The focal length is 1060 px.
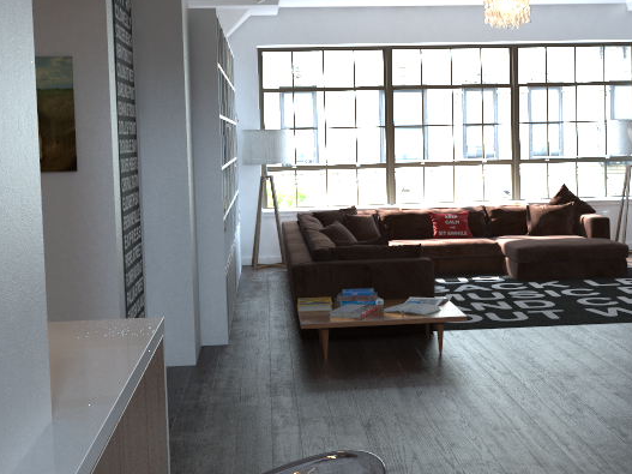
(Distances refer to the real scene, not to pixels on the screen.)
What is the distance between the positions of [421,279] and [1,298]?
5977mm

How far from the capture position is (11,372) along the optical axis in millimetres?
2118

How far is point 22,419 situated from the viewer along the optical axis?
220 centimetres

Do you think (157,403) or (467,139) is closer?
(157,403)

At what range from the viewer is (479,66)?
12913 millimetres

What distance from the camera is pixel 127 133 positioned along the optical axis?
6303mm

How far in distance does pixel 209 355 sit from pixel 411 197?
6055mm

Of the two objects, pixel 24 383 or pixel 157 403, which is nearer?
pixel 24 383

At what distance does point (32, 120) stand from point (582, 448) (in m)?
3.40

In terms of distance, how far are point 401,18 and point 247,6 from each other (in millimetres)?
1984

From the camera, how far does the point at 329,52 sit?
12814 millimetres

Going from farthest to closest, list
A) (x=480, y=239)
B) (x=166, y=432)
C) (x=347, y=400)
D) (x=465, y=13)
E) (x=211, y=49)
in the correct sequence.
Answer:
(x=465, y=13) → (x=480, y=239) → (x=211, y=49) → (x=347, y=400) → (x=166, y=432)

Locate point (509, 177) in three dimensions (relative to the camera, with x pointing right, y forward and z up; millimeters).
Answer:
(2398, 13058, 745)

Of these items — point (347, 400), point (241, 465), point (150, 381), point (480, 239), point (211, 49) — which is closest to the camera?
point (150, 381)

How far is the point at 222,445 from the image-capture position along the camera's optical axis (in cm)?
525

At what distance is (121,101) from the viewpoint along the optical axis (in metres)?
6.10

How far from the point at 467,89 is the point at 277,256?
3.08 m

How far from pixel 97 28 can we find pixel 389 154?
751cm

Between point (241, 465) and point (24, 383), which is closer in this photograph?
point (24, 383)

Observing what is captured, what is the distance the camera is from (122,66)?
20.3ft

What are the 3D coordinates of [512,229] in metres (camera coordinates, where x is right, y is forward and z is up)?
(2.18, 11.68, 0.08)

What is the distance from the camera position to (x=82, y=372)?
2.98 m

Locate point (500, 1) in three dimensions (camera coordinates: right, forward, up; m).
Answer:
(1.70, 9.63, 2.16)
